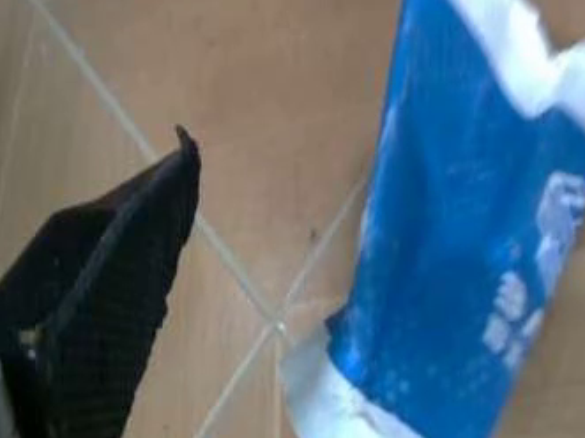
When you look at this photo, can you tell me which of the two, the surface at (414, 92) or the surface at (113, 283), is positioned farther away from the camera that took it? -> the surface at (414, 92)
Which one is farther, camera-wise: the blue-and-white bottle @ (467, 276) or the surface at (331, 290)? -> the surface at (331, 290)
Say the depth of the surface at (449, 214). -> 5.4 in
